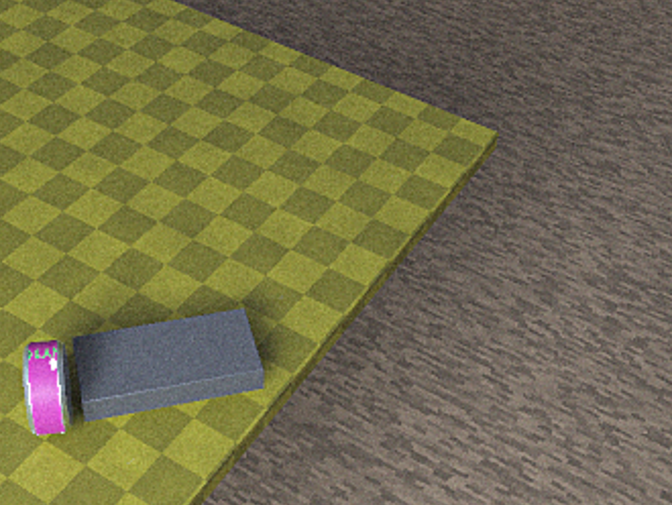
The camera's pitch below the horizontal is 44°.
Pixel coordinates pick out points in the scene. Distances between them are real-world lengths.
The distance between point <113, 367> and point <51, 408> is 0.089 m.
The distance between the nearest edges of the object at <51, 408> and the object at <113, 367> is 0.007 m.
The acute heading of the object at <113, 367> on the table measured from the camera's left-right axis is 17°.
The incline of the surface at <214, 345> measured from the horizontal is 0°.
